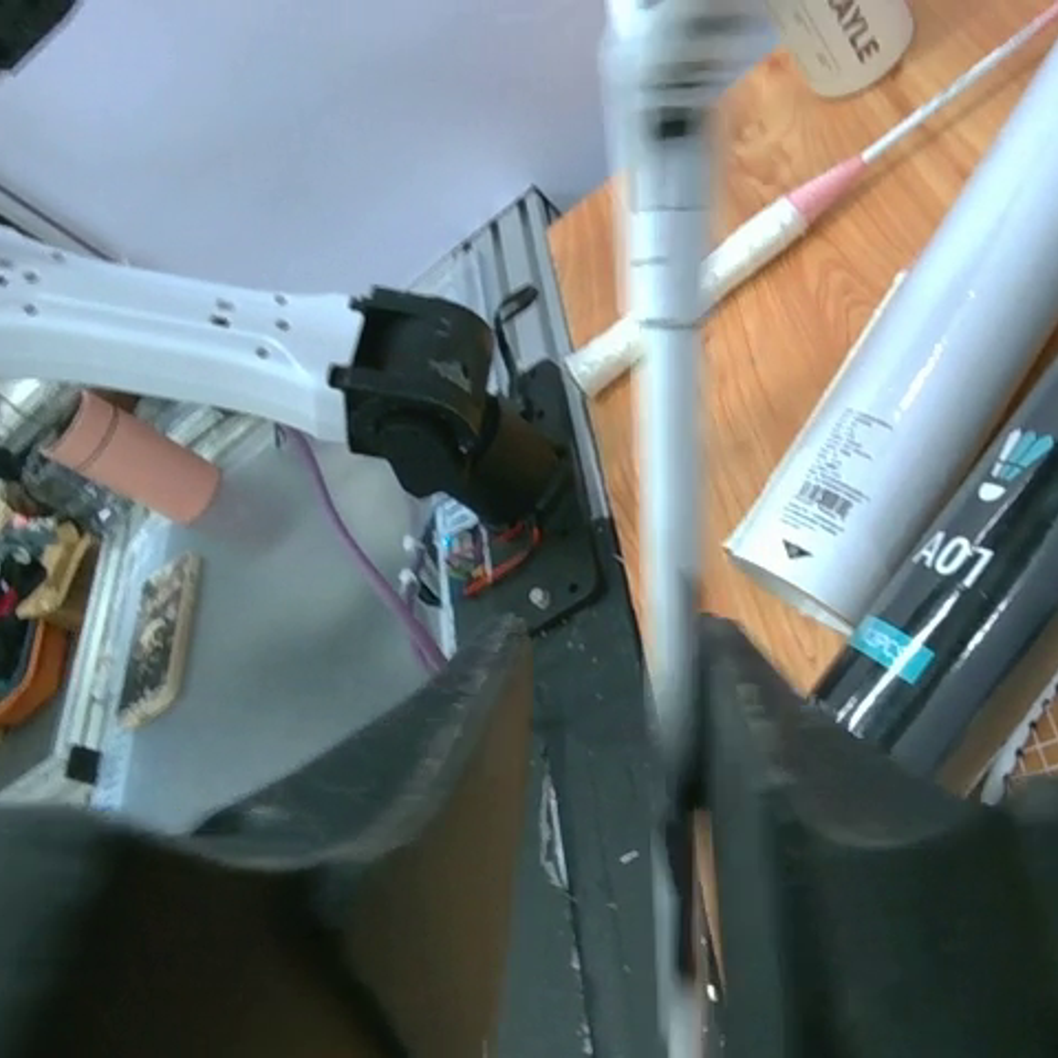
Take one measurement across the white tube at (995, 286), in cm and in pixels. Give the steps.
Actual size ≈ 6.1 cm
Endpoints: (931, 244), (1054, 325)
Size in the image = √((1054 − 931)² + (325 − 244)²) = 147 px
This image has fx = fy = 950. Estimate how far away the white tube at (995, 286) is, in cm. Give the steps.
Depth = focal length × actual size ÷ size in the image = 950 × 6.1 ÷ 147 = 39.4 cm
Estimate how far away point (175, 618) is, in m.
0.793
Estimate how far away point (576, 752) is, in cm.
46.7
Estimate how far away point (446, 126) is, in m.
0.716
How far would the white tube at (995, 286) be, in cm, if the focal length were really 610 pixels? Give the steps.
Depth = focal length × actual size ÷ size in the image = 610 × 6.1 ÷ 147 = 25.3 cm
